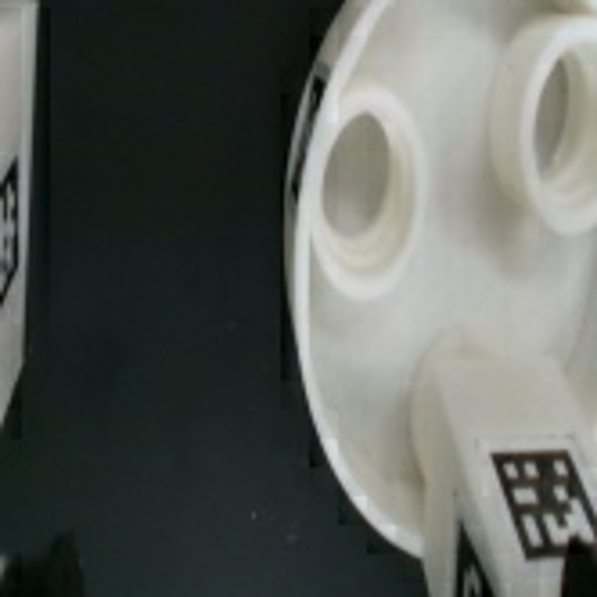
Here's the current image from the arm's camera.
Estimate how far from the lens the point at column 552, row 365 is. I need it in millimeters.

~163 millimeters

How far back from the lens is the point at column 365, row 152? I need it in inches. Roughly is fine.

~7 inches

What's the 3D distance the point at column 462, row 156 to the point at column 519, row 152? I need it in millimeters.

~20 millimeters

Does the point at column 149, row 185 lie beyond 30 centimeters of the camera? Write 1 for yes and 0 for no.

0

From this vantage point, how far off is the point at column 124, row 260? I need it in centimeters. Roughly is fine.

~17 centimeters

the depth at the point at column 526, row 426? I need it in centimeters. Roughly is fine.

~15 centimeters

